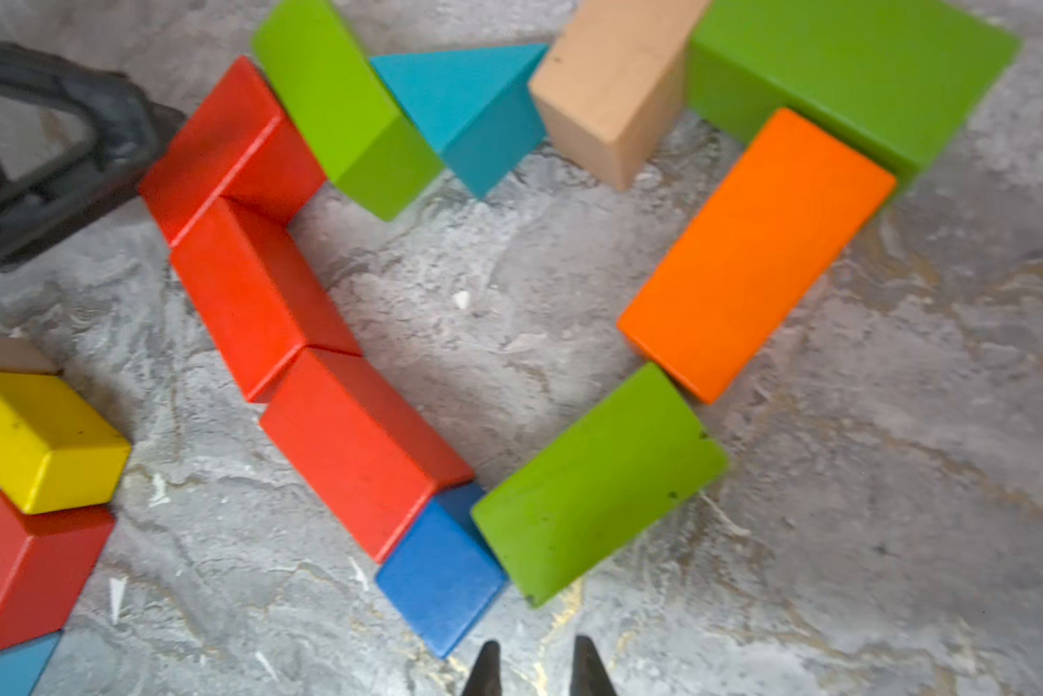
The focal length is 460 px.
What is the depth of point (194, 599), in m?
0.19
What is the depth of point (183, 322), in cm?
19.4
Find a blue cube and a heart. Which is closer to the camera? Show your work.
Blue cube: at (440, 569), depth ≈ 13.0 cm
Heart: at (756, 254), depth ≈ 10.7 cm
Depths: 10.7 < 13.0
Closer to the camera: heart
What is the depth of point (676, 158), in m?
0.14
